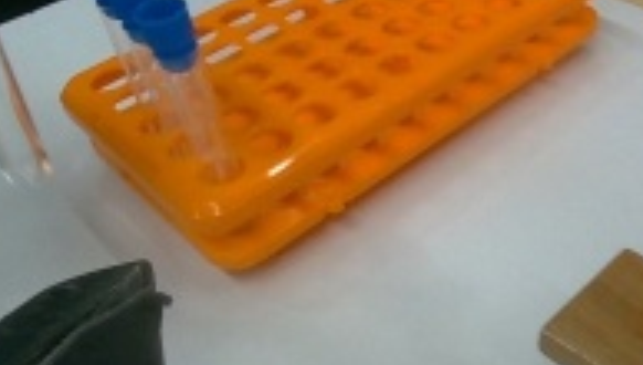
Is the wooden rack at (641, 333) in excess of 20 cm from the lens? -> no
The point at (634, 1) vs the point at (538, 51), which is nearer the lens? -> point at (538, 51)
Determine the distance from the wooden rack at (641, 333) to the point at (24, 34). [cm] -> 44.2
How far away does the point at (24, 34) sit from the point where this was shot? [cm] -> 49.3
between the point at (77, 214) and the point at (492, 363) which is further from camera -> point at (77, 214)
